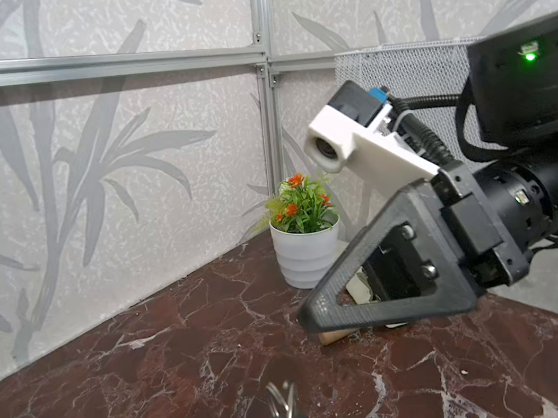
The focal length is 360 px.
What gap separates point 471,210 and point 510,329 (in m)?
0.46

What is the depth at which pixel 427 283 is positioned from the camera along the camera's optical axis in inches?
7.04

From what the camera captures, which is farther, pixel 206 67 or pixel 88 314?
pixel 206 67

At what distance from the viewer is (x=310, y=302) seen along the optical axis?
18.3cm

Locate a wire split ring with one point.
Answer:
(280, 401)

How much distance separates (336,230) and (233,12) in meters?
0.49

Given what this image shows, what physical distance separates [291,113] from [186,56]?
0.892 feet

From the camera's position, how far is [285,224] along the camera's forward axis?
633 millimetres

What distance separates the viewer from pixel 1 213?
1.759 feet

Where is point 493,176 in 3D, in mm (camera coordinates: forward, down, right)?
(215, -18, 130)

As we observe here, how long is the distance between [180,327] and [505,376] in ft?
1.58

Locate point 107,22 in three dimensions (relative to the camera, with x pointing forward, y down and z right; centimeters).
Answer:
(60.5, -27.9, -27.5)

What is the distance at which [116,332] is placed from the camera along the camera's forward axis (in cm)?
59.7

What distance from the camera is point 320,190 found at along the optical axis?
0.61 metres

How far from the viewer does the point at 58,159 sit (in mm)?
583

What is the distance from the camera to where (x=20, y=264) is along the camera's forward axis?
56.1 cm

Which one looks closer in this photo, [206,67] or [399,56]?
[399,56]

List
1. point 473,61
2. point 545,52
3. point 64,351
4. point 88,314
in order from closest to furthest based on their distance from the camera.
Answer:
1. point 545,52
2. point 473,61
3. point 64,351
4. point 88,314
